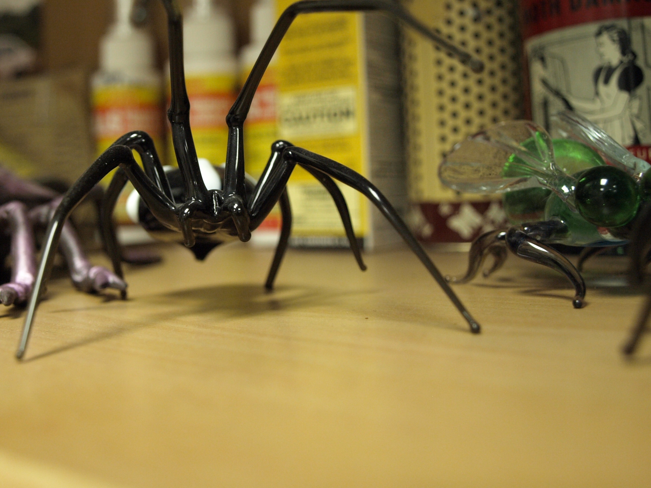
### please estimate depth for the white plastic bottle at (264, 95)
The white plastic bottle at (264, 95) sits about 36.0 centimetres away.

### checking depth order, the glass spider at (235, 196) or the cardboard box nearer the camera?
The glass spider is nearer.

